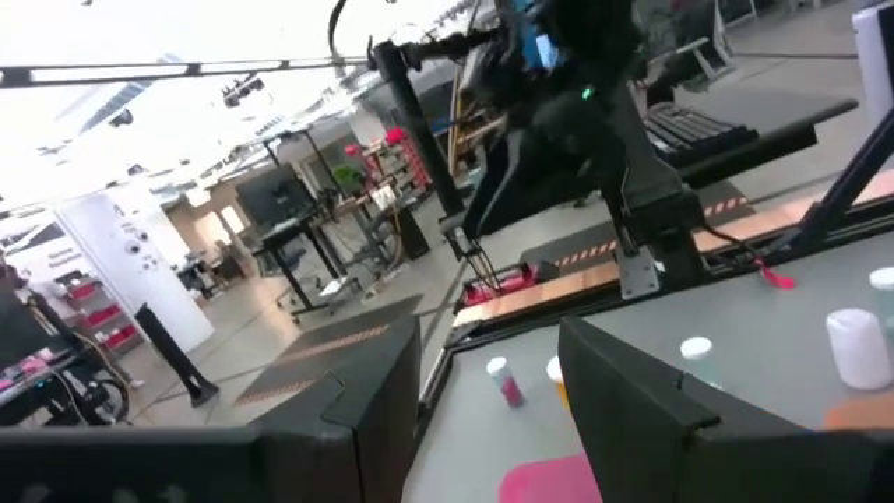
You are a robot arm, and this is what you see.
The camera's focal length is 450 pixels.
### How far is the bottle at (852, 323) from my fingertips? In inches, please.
15.6 in

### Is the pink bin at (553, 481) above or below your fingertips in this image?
below

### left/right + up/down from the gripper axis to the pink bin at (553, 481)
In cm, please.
7.4 cm to the right, 24.6 cm down

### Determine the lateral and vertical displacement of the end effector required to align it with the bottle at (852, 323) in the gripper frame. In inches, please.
12.1 in to the right, 4.6 in down

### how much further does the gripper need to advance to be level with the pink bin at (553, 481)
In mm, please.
189 mm

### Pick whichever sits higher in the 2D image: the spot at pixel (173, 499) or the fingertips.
the fingertips

